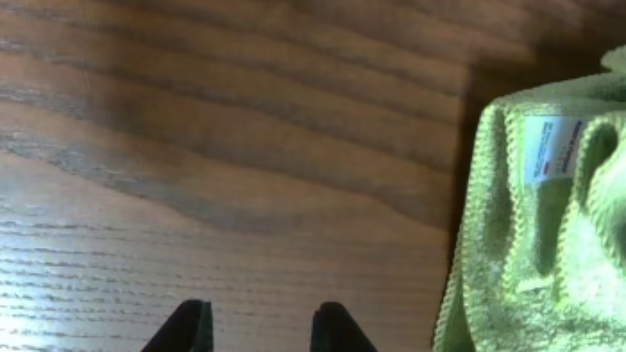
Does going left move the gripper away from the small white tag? Yes.
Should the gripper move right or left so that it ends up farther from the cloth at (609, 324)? Left.
